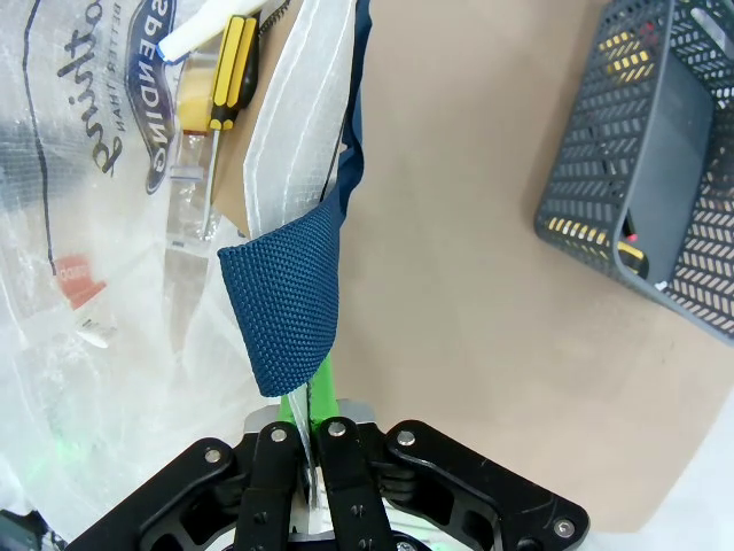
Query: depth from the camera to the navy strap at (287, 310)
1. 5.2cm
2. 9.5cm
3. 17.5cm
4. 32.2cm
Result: 2.
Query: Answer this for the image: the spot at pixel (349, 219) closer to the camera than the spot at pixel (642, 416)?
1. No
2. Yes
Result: 2.
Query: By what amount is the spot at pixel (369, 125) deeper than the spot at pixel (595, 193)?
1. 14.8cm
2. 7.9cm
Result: 2.
